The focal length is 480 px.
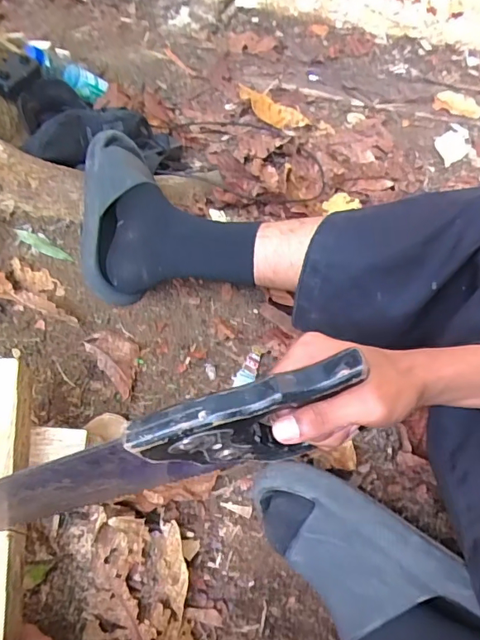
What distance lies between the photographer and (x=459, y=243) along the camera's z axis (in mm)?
500

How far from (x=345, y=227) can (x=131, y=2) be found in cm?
141.0

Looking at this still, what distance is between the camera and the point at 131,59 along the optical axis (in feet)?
4.208

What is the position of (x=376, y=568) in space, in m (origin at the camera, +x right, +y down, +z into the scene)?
(0.114, 0.208, 0.406)

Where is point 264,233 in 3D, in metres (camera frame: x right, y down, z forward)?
(0.031, -0.108, 0.605)

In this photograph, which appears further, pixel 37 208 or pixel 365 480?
pixel 37 208

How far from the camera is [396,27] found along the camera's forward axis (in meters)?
1.381

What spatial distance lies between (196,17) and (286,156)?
724mm

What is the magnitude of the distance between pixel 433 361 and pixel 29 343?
48.6cm

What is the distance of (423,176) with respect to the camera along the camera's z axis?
40.62 inches

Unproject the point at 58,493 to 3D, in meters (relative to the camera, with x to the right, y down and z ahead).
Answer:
(-0.138, 0.132, 0.369)

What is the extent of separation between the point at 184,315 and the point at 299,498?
0.344m

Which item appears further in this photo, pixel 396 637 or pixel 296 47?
pixel 296 47

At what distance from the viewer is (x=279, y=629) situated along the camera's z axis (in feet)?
1.537

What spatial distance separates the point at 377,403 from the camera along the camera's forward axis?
32.3cm

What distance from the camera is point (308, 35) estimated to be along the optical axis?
136.4 cm

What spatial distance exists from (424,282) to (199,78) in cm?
99.9

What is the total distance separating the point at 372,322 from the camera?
0.567 meters

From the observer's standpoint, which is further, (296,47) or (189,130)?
(296,47)

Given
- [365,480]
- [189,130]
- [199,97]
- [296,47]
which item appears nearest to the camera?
[365,480]

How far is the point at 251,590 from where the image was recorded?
486 millimetres

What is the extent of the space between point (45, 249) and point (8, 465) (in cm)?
37.2

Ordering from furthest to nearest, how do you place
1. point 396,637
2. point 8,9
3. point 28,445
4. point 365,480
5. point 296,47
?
point 8,9
point 296,47
point 365,480
point 28,445
point 396,637
